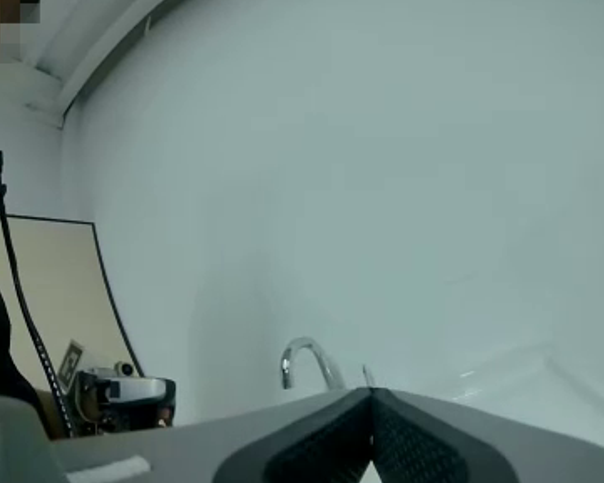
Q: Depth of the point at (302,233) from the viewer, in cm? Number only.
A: 67.6
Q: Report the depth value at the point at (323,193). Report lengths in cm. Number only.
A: 66.1
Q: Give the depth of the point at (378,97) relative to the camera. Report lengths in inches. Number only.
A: 24.6
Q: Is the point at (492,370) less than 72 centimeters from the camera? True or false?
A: true
